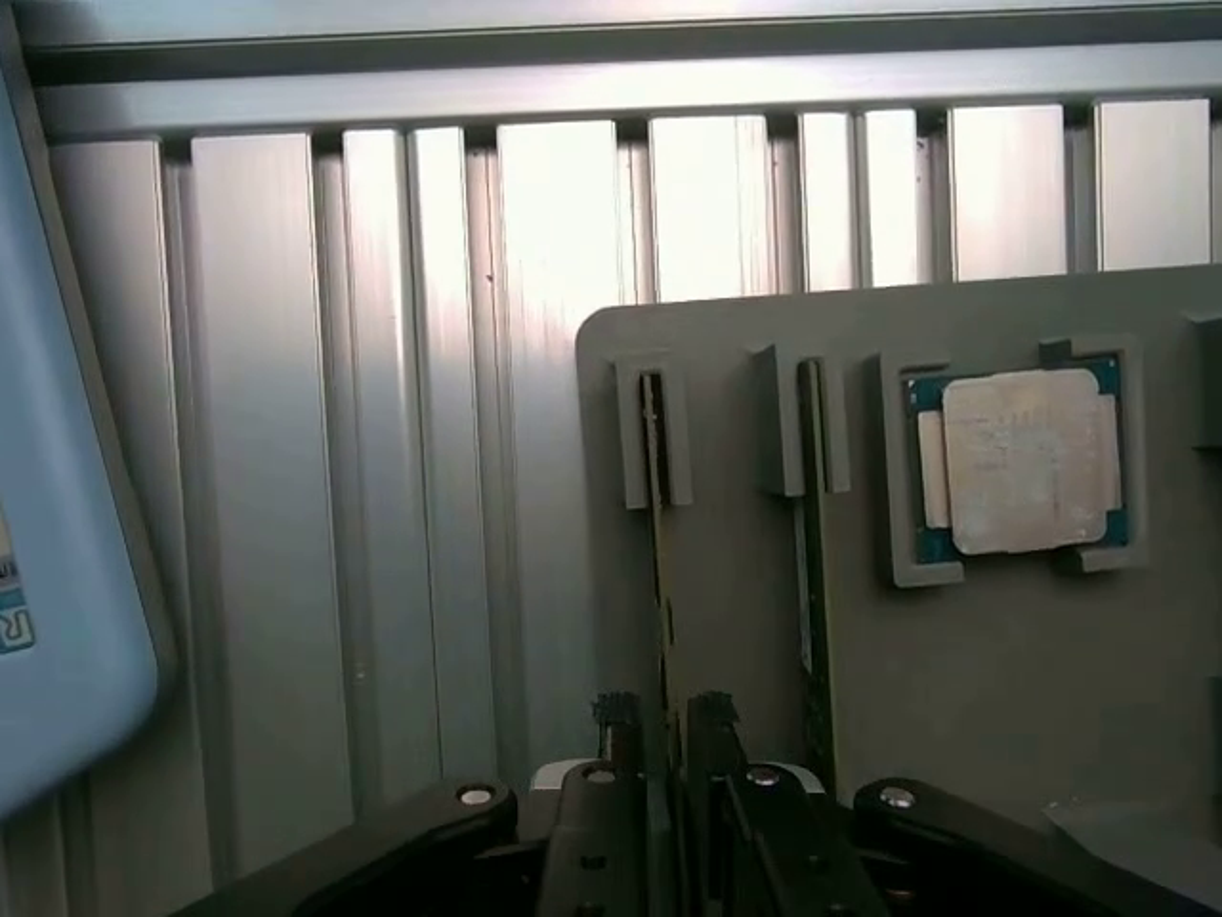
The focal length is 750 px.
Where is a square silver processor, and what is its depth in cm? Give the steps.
Pixel: (1011, 461)
Opposite edges: (1026, 372), (1039, 549)
Size in pixels = √((1039 − 1026)² + (549 − 372)²) = 177 px
Actual size ≈ 4.3 cm
Depth = focal length × actual size ÷ size in pixels = 750 × 4.3 ÷ 177 = 18.2 cm
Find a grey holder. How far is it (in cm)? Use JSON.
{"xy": [995, 705], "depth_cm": 19.8}
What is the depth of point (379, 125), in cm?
20.0
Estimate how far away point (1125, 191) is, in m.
0.202
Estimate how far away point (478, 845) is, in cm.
9.3
